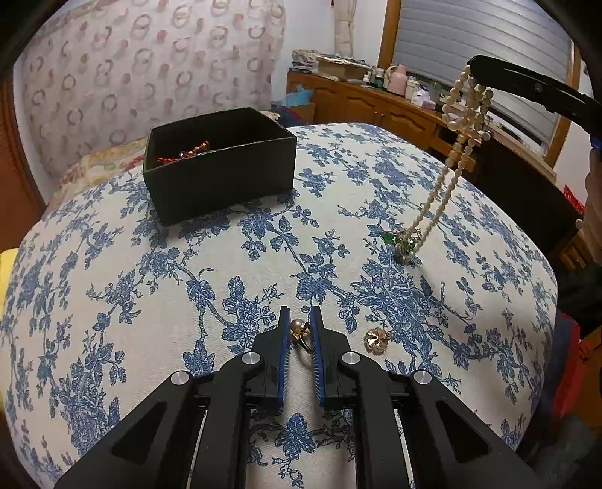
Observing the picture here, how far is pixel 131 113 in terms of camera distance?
1192 mm

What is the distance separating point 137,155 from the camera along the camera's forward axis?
85.6 centimetres

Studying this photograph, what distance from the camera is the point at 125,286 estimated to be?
0.134 meters

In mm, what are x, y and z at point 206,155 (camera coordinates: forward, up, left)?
(149, 74, 70)

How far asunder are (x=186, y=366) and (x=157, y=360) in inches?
0.75

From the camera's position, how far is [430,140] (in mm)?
1029

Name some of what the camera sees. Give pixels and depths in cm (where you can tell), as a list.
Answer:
- bench (151,301): 13.0 cm
- pearl ring (301,333)
- gold flower brooch (377,339): 12.6 cm

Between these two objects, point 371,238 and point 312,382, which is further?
point 371,238

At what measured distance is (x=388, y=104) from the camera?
1134 millimetres

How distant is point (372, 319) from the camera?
13.9cm

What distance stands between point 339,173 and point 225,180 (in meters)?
0.136

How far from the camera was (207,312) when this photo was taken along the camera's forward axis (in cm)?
13.2

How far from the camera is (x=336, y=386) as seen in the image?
6.8cm

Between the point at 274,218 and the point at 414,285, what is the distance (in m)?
0.125

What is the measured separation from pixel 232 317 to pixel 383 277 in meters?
0.108

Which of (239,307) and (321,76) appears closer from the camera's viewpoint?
(239,307)

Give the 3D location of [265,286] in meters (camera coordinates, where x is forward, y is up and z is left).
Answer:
(0.149, -0.019, 0.023)

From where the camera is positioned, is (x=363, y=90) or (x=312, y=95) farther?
(x=312, y=95)
